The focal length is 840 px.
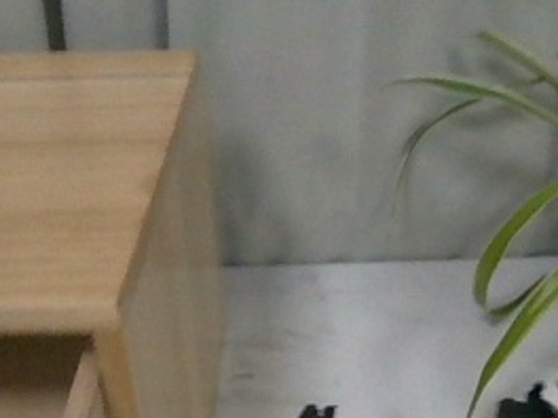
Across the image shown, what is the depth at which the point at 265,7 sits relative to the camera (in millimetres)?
566

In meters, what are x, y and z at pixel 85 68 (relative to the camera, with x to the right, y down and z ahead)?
(-0.114, -0.083, 0.504)

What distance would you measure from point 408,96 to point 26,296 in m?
0.38

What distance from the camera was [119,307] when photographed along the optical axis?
0.29 meters

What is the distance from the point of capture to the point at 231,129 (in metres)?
0.62

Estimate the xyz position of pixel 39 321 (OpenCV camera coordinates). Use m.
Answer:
(-0.082, 0.039, 0.289)

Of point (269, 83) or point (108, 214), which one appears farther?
point (269, 83)

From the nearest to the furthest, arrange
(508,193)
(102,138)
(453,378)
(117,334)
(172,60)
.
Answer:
(117,334), (102,138), (172,60), (453,378), (508,193)

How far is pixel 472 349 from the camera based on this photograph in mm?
596

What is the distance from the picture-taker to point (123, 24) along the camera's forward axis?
565mm

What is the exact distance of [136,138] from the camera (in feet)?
1.34

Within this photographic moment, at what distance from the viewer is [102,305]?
0.29 meters

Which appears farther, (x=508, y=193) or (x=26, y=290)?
(x=508, y=193)

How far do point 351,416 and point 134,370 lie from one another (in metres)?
0.27

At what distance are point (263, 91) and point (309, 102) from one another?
0.112 ft

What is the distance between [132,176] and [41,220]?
0.05 m

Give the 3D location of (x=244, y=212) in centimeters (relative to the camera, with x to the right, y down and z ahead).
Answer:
(-2.7, 0.3, 66.6)

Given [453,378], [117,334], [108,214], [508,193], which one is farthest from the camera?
[508,193]

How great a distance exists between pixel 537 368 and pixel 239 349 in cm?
21.1

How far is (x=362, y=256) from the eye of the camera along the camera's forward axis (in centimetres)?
69.3

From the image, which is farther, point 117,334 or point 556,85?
point 556,85

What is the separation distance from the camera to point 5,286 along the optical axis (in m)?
0.30

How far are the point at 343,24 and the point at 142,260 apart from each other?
29.9cm
